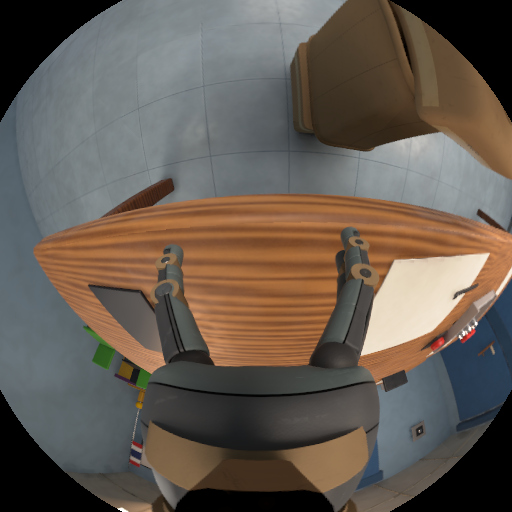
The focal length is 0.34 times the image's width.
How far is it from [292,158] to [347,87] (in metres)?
0.551

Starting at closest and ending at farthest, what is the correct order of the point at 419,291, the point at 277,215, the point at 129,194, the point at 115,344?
1. the point at 277,215
2. the point at 419,291
3. the point at 115,344
4. the point at 129,194

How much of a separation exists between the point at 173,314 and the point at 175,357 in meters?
0.020

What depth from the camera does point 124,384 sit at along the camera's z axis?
222.5 cm

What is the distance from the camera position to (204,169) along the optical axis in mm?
815

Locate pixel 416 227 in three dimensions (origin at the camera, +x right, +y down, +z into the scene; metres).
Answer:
(0.193, -0.034, 0.144)

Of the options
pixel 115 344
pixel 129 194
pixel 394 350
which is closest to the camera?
pixel 394 350

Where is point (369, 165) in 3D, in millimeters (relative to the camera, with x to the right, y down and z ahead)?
(641, -511, 743)

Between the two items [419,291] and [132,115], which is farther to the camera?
[132,115]

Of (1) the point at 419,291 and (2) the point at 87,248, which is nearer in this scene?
(2) the point at 87,248

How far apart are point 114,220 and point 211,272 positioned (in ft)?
0.543

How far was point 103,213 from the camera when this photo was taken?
946mm

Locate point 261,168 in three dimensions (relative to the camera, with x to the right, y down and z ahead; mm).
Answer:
(28, -447, 813)

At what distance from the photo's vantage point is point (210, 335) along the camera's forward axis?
28.5cm

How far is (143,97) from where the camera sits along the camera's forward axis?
519 millimetres

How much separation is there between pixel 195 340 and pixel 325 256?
15.2 cm

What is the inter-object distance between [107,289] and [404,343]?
0.801 metres

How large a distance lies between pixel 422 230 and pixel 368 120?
1.027 ft

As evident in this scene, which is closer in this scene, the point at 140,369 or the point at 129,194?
the point at 129,194

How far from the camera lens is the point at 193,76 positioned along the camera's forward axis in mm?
489

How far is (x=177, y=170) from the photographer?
811mm

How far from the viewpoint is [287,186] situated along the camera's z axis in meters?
0.866

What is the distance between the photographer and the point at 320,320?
0.246 metres
